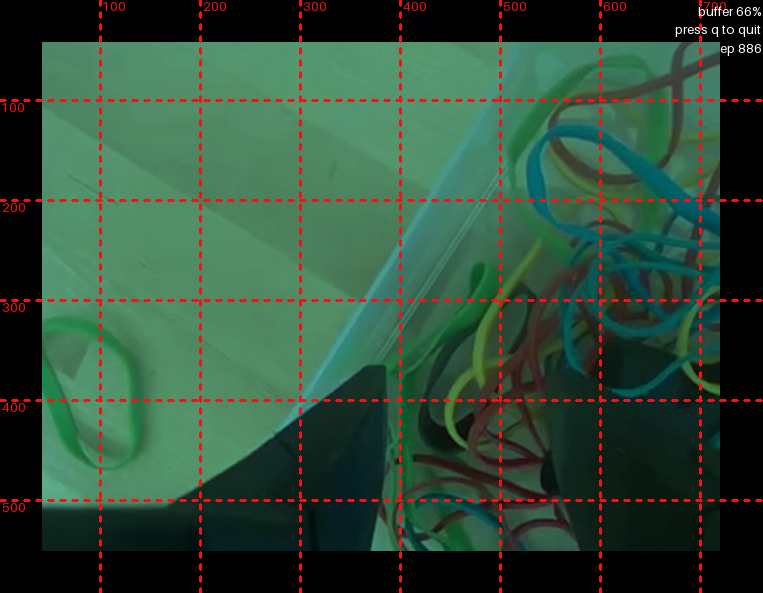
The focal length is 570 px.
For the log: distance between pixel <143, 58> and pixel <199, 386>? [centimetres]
Around 12.6 centimetres
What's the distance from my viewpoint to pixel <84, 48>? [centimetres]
Around 22.2 centimetres
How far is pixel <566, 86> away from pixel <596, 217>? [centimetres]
Around 4.3 centimetres
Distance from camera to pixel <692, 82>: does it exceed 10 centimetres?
Yes
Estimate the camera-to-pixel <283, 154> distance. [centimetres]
Around 20.8 centimetres
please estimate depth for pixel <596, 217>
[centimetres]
Around 18.1 centimetres
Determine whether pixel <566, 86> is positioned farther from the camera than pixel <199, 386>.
No
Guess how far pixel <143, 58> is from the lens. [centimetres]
Around 21.7 centimetres
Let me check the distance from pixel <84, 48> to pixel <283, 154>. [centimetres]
Around 8.9 centimetres
